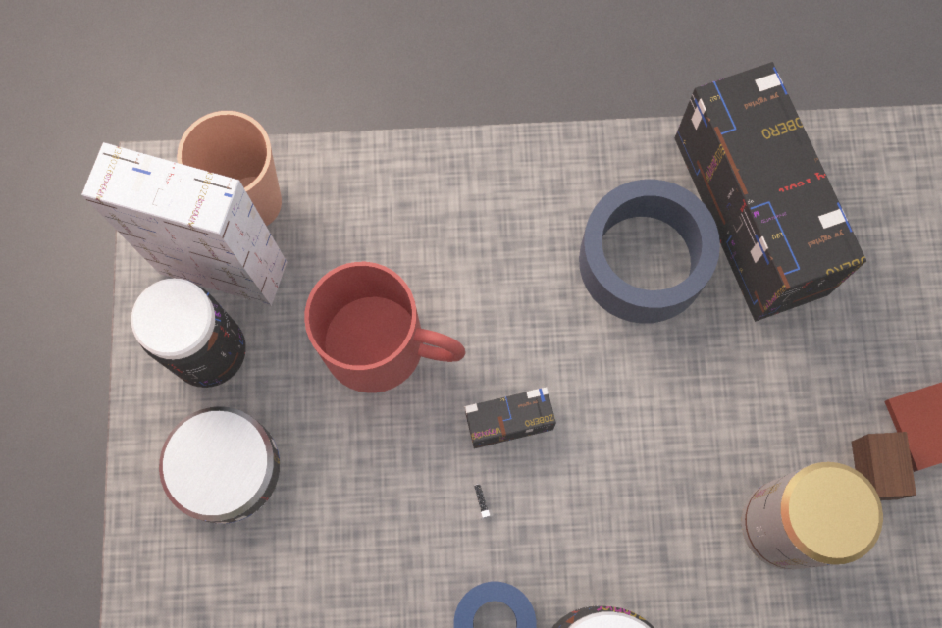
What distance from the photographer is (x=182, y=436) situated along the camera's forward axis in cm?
81.4

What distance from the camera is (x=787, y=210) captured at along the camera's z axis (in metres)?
0.79

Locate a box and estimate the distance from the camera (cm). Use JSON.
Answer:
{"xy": [186, 223], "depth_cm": 70.4}

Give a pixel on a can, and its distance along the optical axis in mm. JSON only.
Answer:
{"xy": [219, 465], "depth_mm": 808}

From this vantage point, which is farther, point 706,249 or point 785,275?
point 706,249

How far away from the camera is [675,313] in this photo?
2.809 ft

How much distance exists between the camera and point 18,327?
5.273 feet

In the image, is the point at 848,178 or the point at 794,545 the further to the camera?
the point at 848,178

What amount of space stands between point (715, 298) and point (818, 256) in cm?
10.8

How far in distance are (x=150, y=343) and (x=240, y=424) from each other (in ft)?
0.33

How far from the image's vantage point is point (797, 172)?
79.9 centimetres

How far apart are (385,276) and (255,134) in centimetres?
14.7

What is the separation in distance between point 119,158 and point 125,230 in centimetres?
7.0

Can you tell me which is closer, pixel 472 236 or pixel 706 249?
pixel 706 249

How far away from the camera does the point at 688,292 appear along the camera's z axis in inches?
32.42

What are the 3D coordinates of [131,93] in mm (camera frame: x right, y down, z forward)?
(-526, -342, 1700)

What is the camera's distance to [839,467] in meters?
0.72

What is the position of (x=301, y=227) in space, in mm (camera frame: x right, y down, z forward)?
(-138, -71, 891)

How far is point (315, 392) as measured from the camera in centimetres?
85.6
